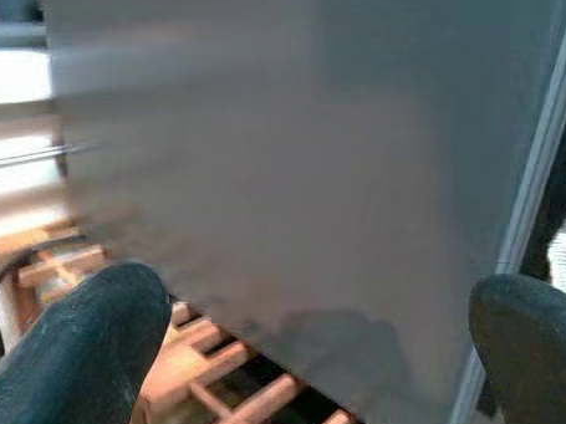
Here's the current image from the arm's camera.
Question: Of the spot at (3,282) and the spot at (117,357), which lies nearer to the camera?
Answer: The spot at (117,357) is in front.

Question: Which has the larger depth value, the spot at (50,250) or the spot at (559,312)?
Answer: The spot at (50,250) is farther.

Question: Who is nearer to the camera, the spot at (414,310) or the spot at (67,308)?
Answer: I'd say the spot at (67,308).

Question: How far does the spot at (50,250) sit from the spot at (117,357)?
Answer: Estimated: 45.4 centimeters.

